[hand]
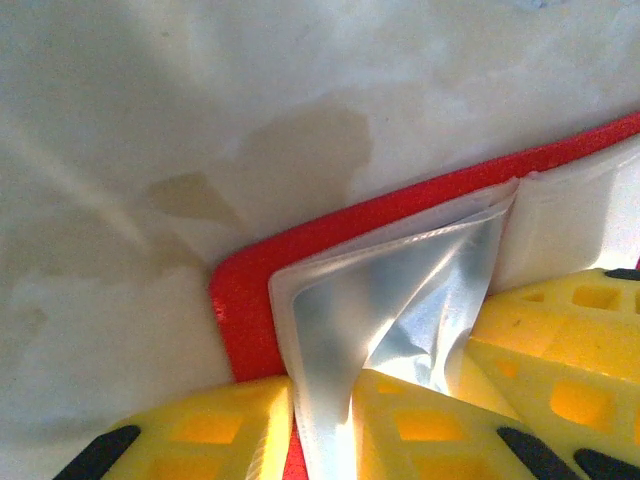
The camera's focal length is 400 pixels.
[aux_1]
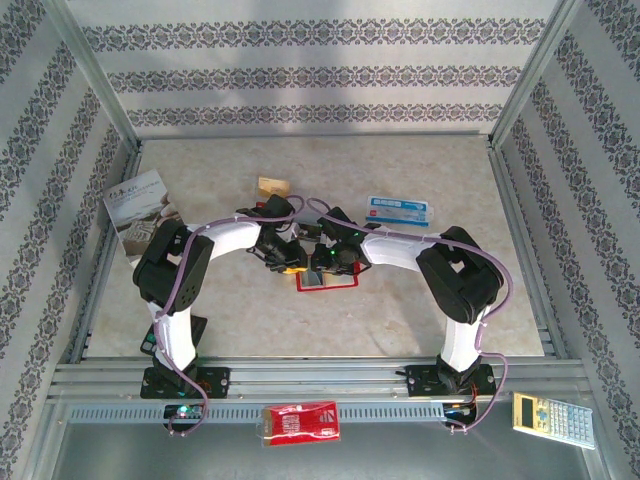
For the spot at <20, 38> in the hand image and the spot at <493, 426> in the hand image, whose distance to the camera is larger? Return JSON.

{"value": "spot at <493, 426> in the hand image"}

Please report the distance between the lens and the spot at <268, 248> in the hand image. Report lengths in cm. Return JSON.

{"value_cm": 6.6}

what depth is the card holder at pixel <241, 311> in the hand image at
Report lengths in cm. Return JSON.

{"value_cm": 6.9}

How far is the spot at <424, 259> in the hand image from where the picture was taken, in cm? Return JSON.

{"value_cm": 8.6}

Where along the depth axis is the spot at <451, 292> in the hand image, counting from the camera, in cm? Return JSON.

{"value_cm": 9.5}

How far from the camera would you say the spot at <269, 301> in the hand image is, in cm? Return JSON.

{"value_cm": 7.2}

